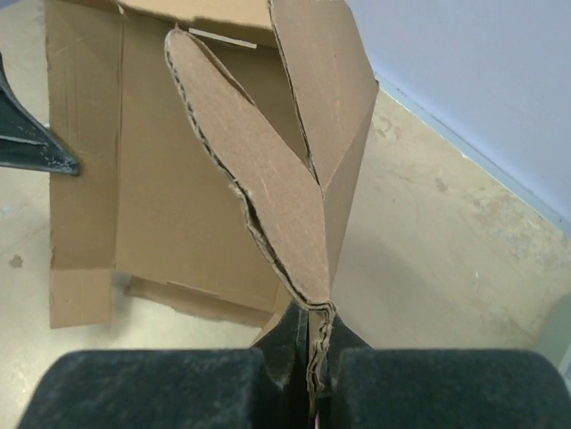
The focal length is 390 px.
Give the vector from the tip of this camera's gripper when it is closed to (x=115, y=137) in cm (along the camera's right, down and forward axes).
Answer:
(-16.1, -9.7, 21.0)

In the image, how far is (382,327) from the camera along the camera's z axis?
1.503 feet

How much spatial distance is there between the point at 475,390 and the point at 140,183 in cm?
37.9

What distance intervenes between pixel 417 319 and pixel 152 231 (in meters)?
0.323

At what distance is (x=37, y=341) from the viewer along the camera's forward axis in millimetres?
448

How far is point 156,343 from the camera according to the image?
1.471 ft

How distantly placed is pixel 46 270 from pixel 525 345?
589 millimetres

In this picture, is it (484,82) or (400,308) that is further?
(484,82)

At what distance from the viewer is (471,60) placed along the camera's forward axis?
0.510 meters

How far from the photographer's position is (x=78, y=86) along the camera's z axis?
335 mm

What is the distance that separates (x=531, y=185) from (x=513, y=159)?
0.047 metres

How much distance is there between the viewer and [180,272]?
418 millimetres

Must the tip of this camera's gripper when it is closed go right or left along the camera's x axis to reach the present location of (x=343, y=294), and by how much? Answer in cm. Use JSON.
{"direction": "right", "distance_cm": 6.1}

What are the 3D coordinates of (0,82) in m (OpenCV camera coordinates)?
(-0.229, -0.106, 0.329)

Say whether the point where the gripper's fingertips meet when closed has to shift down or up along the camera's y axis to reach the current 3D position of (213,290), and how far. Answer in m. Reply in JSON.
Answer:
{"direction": "down", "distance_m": 0.054}

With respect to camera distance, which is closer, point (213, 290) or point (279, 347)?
point (279, 347)

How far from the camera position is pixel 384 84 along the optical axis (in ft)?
2.047

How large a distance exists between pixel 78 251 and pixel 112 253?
32 millimetres

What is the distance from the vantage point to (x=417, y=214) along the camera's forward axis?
0.522m

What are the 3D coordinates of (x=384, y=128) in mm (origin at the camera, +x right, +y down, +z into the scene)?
(151, -131, 583)

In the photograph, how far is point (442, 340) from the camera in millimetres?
452

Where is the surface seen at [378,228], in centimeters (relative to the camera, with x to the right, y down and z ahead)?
(12.5, 1.9, 51.3)

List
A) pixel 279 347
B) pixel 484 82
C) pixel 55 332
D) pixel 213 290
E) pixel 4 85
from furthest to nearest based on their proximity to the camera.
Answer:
1. pixel 484 82
2. pixel 55 332
3. pixel 213 290
4. pixel 4 85
5. pixel 279 347

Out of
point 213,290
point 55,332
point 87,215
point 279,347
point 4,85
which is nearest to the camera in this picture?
point 279,347

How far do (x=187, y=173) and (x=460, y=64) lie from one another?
0.410m

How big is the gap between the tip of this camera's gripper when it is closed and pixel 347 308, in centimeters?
33.7

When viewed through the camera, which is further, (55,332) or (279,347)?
(55,332)
